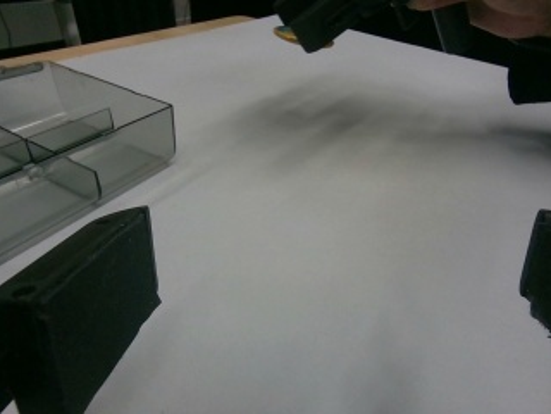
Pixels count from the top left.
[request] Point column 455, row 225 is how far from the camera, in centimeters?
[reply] 23.7 cm
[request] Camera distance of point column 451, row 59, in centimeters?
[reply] 54.1 cm
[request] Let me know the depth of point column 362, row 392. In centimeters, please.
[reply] 15.0 cm
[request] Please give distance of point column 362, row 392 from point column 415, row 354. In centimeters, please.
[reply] 3.2 cm
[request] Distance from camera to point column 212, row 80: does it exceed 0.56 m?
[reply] no
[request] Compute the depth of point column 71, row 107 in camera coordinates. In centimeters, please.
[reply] 30.7 cm
